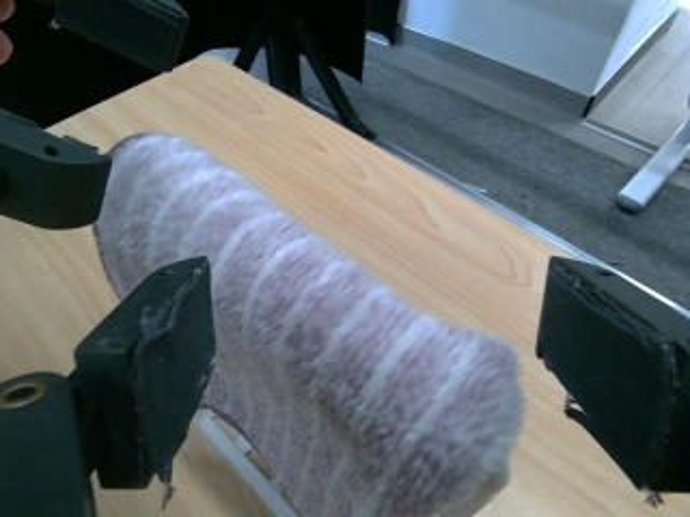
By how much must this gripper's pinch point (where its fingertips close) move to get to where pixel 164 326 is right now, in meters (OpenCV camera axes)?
(-0.034, 0.004, -0.041)

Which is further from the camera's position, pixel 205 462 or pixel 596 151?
pixel 596 151

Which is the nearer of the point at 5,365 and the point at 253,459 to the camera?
the point at 253,459

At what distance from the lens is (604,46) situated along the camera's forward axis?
4.369ft

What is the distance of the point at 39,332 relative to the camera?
32.8 cm

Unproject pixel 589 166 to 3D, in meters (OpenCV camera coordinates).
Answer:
(0.709, -0.266, 1.368)

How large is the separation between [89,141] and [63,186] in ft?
1.375

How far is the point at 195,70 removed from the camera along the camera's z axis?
544mm

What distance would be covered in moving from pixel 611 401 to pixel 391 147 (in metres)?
1.404

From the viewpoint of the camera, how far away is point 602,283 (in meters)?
0.082

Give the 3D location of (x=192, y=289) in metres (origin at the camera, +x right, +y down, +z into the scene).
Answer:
(-0.027, 0.006, 0.083)

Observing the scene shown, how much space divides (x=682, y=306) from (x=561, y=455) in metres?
1.034

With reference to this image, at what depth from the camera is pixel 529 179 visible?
1336mm

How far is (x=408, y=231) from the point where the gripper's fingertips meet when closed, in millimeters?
279

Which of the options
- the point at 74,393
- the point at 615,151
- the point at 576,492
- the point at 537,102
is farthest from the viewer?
the point at 537,102

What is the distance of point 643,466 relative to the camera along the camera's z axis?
0.231 ft

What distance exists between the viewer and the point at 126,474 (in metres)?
0.068

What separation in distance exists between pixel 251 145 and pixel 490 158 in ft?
3.567

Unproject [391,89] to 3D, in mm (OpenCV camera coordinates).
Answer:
(160, -586, 1622)

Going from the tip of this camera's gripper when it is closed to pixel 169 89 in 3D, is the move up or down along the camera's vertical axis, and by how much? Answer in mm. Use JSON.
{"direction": "up", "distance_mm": 196}

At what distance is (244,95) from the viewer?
51.0cm

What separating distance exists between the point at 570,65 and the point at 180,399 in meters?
1.639

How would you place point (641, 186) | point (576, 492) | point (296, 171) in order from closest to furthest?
point (576, 492), point (296, 171), point (641, 186)

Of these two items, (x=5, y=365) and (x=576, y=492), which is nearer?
(x=576, y=492)

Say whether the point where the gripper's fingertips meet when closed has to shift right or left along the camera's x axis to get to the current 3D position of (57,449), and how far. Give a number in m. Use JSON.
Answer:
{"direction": "left", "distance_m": 0.038}

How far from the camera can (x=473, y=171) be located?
136.2cm
